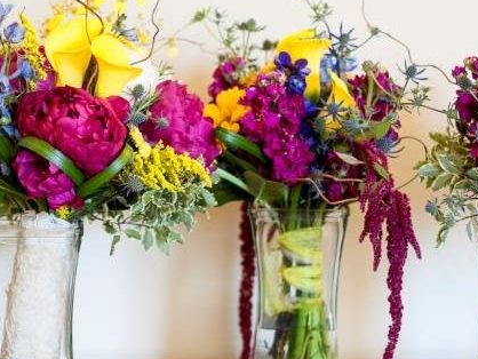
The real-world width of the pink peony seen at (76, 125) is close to 0.10 m.
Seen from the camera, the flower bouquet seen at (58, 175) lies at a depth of 1.41 m.
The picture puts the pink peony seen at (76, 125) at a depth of 1.39 m.
